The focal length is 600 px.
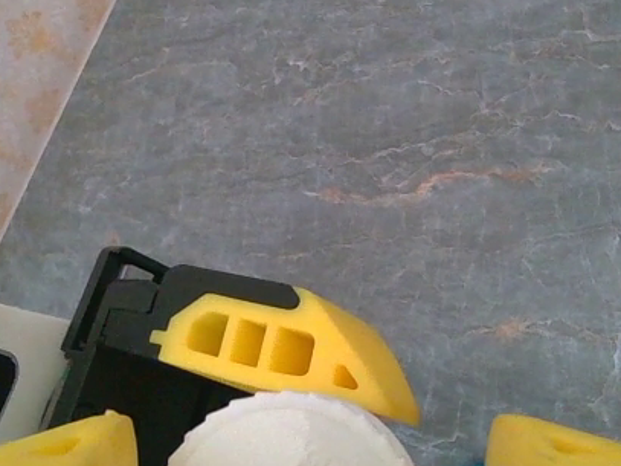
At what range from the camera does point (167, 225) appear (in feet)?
1.778

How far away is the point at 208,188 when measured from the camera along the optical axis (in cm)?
52.6

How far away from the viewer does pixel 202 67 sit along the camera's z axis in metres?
0.568

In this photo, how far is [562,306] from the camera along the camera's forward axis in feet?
1.173

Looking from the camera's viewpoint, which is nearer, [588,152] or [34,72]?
[588,152]

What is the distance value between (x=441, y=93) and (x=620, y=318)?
7.61 inches

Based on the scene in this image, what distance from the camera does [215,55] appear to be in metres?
0.562

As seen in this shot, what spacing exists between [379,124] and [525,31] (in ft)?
0.397

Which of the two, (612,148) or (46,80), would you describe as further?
(46,80)

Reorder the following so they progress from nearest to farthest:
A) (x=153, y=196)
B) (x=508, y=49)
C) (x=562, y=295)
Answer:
(x=562, y=295)
(x=508, y=49)
(x=153, y=196)

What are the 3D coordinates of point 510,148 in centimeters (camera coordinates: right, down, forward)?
(13.3, -5.6, 39.6)

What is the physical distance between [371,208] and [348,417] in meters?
0.357

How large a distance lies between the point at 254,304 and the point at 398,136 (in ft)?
1.030

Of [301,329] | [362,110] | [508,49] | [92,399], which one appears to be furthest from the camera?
[362,110]

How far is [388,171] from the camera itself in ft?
1.438

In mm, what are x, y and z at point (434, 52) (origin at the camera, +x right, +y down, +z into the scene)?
(93, -135, 443)

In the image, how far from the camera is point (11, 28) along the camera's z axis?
2.205 ft

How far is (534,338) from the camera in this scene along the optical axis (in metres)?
0.361

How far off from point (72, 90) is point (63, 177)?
10.7 cm

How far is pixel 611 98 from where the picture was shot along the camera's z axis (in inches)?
14.59

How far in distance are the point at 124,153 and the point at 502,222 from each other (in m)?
0.383

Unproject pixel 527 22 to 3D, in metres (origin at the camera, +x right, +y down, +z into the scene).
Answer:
(0.151, -0.147, 0.411)

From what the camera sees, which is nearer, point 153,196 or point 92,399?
point 92,399
